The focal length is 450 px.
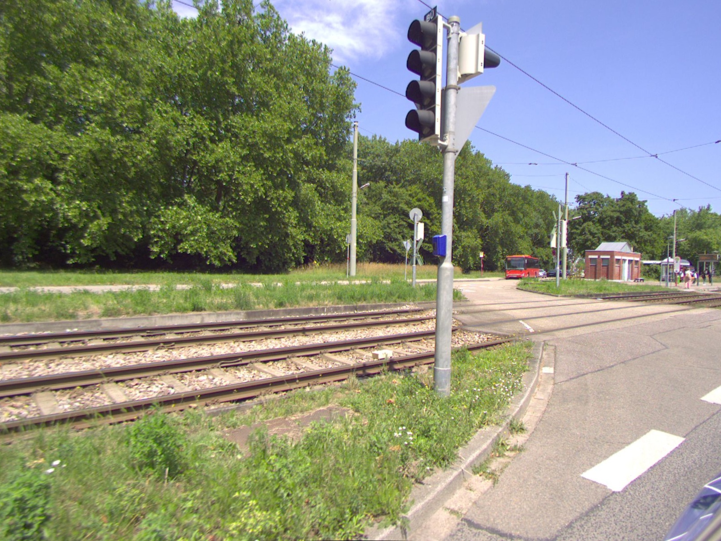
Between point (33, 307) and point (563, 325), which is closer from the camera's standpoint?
point (33, 307)

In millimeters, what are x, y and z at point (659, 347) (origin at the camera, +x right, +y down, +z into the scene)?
(5338, 1320, 8020)

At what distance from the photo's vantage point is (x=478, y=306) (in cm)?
1441

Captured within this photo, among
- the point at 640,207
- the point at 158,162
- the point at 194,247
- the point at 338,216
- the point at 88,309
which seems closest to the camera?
the point at 88,309

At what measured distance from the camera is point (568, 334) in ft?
29.4

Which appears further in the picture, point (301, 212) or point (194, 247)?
point (301, 212)

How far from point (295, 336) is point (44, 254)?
1304 inches

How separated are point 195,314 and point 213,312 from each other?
58 centimetres

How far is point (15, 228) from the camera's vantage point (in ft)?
87.0

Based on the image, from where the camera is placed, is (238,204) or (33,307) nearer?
(33,307)

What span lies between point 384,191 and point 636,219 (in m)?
49.9

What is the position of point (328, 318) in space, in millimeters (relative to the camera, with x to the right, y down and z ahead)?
(-814, 1173, 11307)

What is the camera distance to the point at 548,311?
1379 cm

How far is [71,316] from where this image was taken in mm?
8737

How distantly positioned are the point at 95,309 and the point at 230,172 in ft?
73.7

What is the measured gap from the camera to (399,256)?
5809 cm

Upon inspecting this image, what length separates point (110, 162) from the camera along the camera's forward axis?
2447 cm

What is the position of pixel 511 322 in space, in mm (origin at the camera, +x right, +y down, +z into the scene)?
(3600, 1194, 10694)

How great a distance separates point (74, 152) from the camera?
76.9 feet

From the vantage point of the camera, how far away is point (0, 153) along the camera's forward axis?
963 inches

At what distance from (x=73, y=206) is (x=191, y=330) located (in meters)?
19.5

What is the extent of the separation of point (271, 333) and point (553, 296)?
16.6m

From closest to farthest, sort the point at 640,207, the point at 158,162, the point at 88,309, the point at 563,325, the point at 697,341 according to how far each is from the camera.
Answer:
the point at 697,341, the point at 88,309, the point at 563,325, the point at 158,162, the point at 640,207
